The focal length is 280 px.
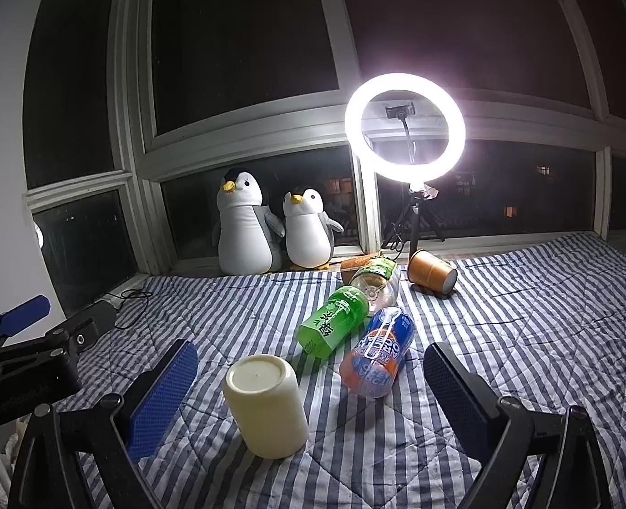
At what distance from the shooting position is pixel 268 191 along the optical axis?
31.42 inches

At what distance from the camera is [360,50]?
1.995 ft

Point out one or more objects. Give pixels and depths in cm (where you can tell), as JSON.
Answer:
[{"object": "green bottle", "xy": [335, 320], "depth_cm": 39.6}, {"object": "clear bottle", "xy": [374, 284]}, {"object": "brown paper cup", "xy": [431, 272], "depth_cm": 50.1}, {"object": "orange-blue bottle", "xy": [379, 354], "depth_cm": 29.6}, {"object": "ring light", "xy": [405, 127]}]

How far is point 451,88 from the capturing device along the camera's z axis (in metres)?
0.60

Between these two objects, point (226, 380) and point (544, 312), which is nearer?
point (226, 380)

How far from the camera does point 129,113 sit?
717 mm

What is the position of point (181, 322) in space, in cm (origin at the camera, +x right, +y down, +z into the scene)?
(-27.8, 14.2, 53.7)

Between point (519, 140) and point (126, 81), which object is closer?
point (519, 140)

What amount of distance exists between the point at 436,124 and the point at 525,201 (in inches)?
15.72

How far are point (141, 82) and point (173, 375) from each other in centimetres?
102.1

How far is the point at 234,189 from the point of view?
68.6 centimetres

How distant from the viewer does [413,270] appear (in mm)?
531

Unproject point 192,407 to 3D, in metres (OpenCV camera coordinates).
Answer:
(-0.161, 0.204, 0.311)

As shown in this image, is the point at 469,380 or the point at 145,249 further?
the point at 145,249

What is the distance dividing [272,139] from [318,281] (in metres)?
0.39

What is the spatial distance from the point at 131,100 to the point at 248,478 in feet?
3.46

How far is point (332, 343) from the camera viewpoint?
0.38m

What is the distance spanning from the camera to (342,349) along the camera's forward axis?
1.334 ft
